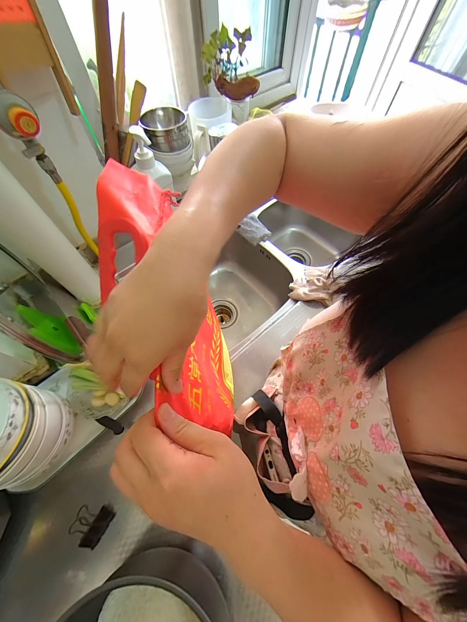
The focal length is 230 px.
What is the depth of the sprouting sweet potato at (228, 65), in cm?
57.4
